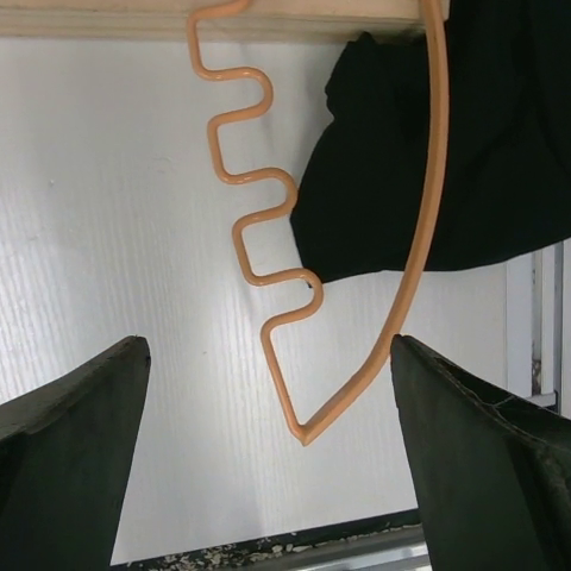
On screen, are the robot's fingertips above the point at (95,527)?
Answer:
yes
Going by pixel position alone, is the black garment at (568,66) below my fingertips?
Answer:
no
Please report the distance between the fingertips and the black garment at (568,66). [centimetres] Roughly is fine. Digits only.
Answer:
25
